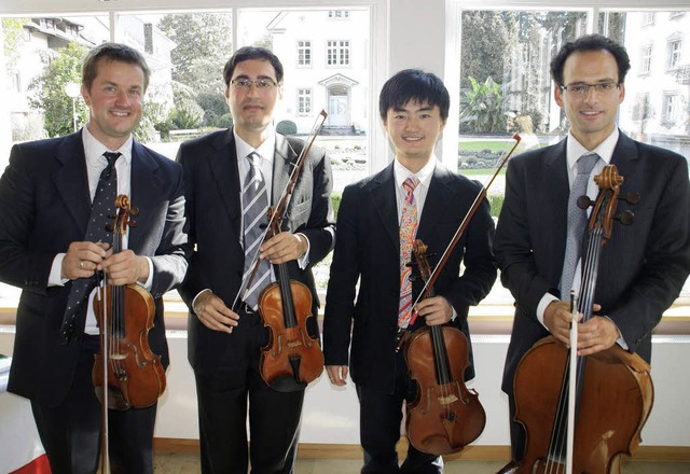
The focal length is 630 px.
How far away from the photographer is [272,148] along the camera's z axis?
2137 mm

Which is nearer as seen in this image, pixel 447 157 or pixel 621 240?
pixel 621 240

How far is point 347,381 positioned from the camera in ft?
9.71

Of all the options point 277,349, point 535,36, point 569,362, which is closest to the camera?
point 569,362

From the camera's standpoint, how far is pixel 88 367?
6.11 ft

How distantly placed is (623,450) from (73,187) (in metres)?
1.62

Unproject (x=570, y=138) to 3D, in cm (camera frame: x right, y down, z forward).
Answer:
(66, -29, 184)

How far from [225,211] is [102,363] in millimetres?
617

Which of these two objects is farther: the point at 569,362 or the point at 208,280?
the point at 208,280

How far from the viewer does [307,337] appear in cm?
195

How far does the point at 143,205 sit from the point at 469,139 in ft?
5.48

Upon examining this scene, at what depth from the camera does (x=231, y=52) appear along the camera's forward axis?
9.73 ft

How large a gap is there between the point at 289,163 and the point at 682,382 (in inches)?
82.8

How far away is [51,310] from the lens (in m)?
1.83

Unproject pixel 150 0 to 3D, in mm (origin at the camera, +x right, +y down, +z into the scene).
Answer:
(-902, -1097, 2924)

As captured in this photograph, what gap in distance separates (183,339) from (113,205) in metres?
1.26

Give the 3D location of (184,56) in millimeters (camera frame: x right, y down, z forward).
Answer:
(-756, -853, 2979)

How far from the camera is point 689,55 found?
292 cm

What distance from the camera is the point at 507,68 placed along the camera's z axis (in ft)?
9.62

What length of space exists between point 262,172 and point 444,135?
118cm

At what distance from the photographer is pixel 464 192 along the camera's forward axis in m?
2.02

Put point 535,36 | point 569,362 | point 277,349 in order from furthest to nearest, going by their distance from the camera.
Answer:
1. point 535,36
2. point 277,349
3. point 569,362

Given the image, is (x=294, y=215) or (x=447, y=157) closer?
(x=294, y=215)
